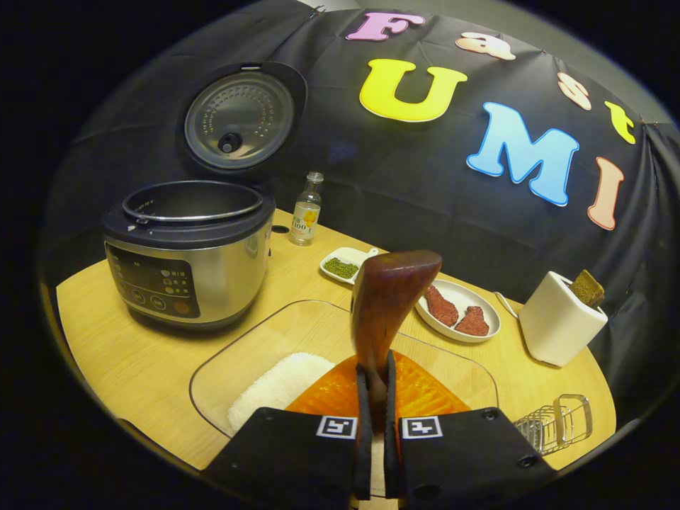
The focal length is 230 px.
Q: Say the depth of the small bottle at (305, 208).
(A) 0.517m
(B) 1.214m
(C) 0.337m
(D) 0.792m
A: (A)
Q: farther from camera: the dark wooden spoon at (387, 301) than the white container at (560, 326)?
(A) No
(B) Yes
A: (A)
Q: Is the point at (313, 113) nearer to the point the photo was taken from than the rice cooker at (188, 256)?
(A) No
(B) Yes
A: (A)
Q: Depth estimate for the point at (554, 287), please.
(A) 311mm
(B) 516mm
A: (A)
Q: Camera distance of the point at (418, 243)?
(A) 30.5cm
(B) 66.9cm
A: (B)
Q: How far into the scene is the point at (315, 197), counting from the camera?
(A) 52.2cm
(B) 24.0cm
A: (A)
